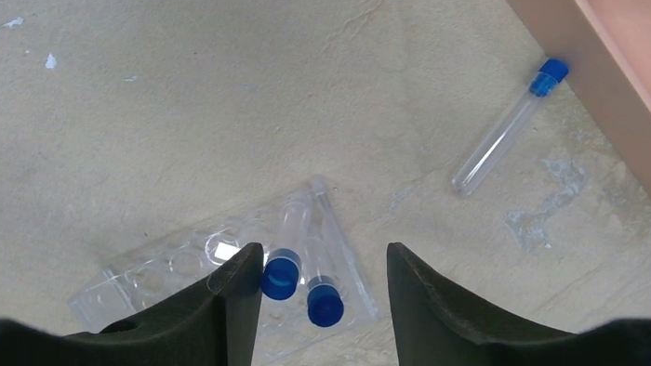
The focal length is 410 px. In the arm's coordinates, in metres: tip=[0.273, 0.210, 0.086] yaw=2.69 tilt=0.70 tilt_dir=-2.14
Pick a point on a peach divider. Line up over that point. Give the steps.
Peach divider: at (617, 83)
Going straight down, the gripper lands at: (313, 209)
Error right in the image ≈ 0.141 m
Error up in the image ≈ 0.065 m
Image right, in the arm's axes = (cos(yaw), sin(yaw)) = (cos(2.69), sin(2.69)) = (-0.900, 0.436)
Image up, in the arm's axes = (-sin(yaw), cos(yaw)) = (-0.436, -0.900)
Move = error right × image right + error up × image up = 0.141 × (-0.900, 0.436) + 0.065 × (-0.436, -0.900) = (-0.155, 0.003) m
New position = tip + move = (0.273, 0.210) + (-0.155, 0.003) = (0.118, 0.213) m
Length of the move = √((-0.155)² + 0.003²) = 0.155 m
Already lined up (within 0.02 m)? 0.155 ≥ 0.02, so no
